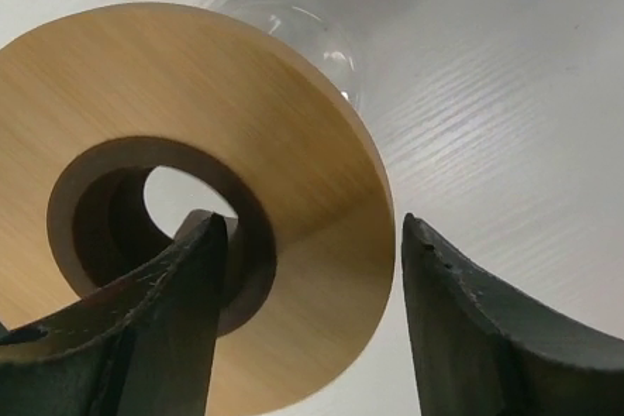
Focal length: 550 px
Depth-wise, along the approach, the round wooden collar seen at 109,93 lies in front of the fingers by 0.011 metres.
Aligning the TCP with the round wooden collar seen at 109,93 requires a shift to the left.
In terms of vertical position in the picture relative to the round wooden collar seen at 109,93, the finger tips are further down.
